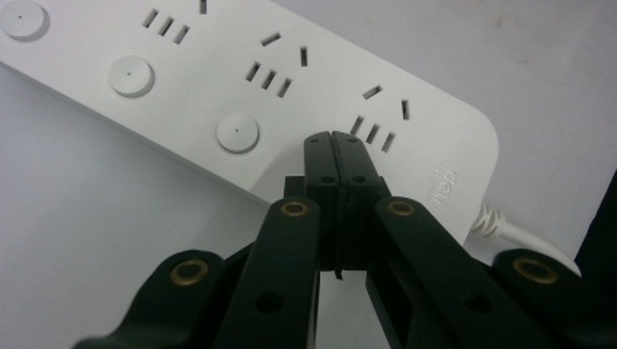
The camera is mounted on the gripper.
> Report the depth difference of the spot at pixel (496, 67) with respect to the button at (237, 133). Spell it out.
Five centimetres.
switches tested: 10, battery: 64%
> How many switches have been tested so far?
10 switches
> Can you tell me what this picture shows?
A black robotic gripper with its fingers closed is held over a white power strip lying on a pale surface.
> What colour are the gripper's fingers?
Black
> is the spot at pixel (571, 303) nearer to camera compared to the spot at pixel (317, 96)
Yes.
